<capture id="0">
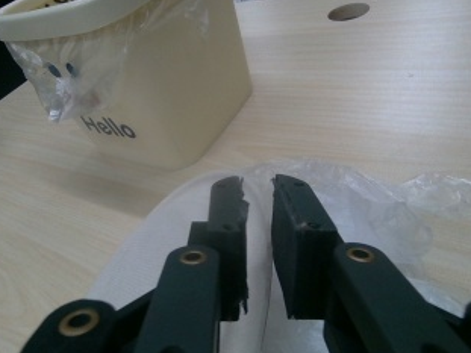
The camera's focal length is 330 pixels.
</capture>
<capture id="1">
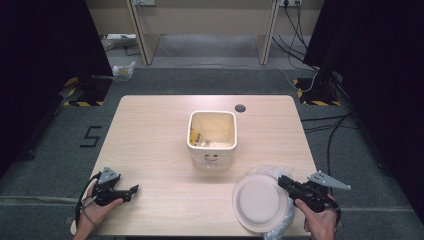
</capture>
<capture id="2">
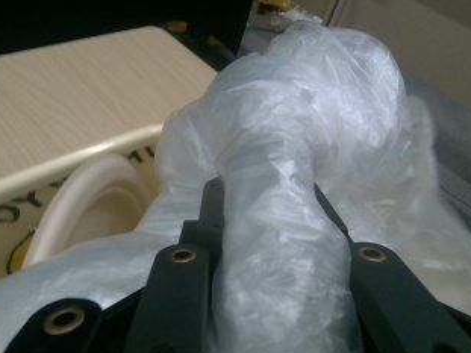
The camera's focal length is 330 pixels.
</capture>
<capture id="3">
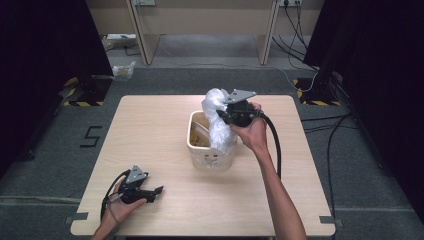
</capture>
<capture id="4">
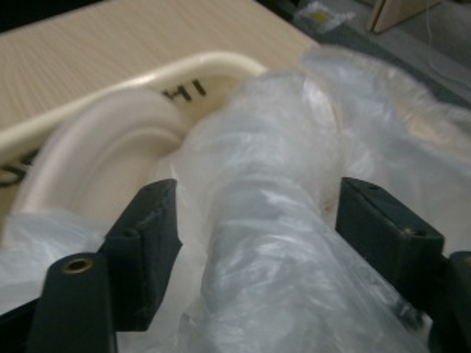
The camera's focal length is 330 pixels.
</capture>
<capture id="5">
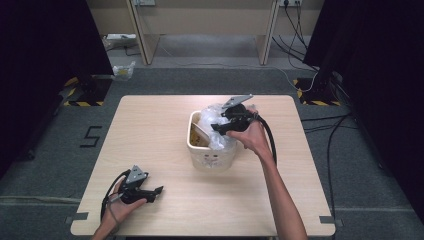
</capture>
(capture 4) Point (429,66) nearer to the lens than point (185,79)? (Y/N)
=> N
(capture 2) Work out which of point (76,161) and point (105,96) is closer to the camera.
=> Out of point (76,161) and point (105,96), closest to the camera is point (76,161).
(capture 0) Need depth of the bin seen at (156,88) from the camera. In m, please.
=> In camera coordinates, the bin seen at (156,88) has a depth of 0.236 meters.
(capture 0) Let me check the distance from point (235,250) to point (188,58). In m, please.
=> The distance from point (235,250) to point (188,58) is 0.207 meters.
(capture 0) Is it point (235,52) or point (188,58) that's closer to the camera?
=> Between point (235,52) and point (188,58), the one more in the foreground is point (188,58).
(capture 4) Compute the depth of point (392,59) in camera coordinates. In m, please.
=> The z-distance from the camera to point (392,59) is 1.472 meters.
